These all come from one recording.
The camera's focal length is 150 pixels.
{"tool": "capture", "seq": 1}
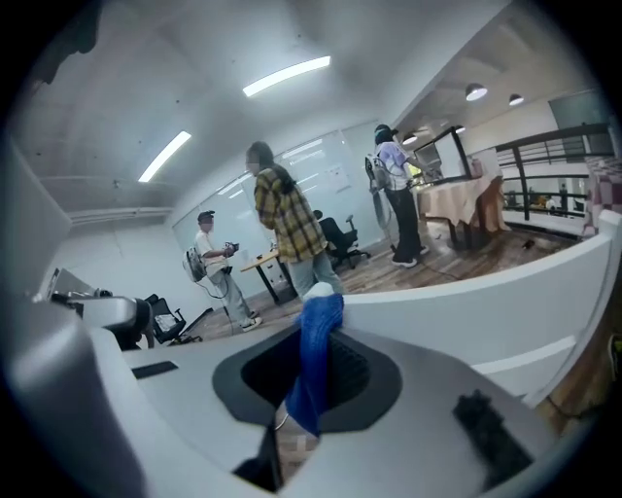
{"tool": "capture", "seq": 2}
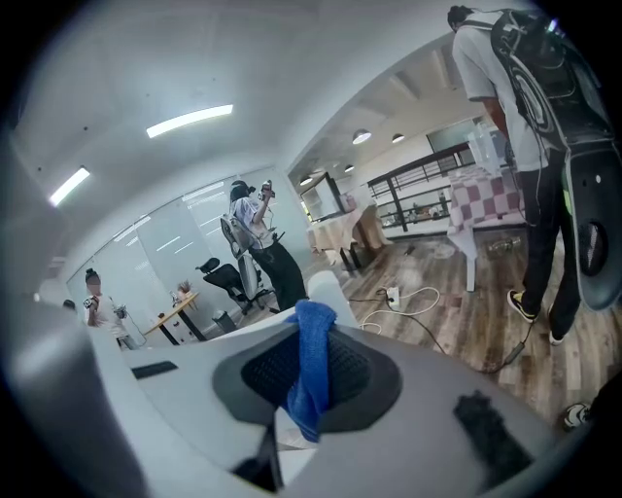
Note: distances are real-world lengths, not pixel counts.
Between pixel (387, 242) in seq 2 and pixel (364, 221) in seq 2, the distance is 49 cm.
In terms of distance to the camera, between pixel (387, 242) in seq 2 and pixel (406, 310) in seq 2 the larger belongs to pixel (387, 242) in seq 2.
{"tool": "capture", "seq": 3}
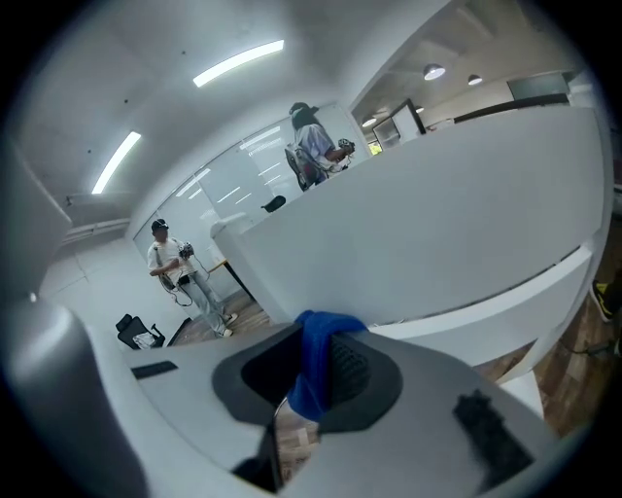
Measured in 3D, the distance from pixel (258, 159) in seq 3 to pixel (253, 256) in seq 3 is 288 cm.
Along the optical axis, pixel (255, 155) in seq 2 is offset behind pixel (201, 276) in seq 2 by 64 cm.
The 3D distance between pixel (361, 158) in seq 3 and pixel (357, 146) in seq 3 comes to 26 cm.
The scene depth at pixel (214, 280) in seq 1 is 157 cm.
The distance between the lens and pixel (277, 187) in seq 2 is 308 cm.
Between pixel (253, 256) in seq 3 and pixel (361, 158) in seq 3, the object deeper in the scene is pixel (361, 158) in seq 3.
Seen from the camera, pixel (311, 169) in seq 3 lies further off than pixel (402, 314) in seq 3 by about 107 cm.
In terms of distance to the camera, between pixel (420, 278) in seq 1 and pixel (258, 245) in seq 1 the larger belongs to pixel (258, 245) in seq 1.
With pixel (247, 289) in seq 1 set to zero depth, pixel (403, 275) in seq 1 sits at -150 cm.
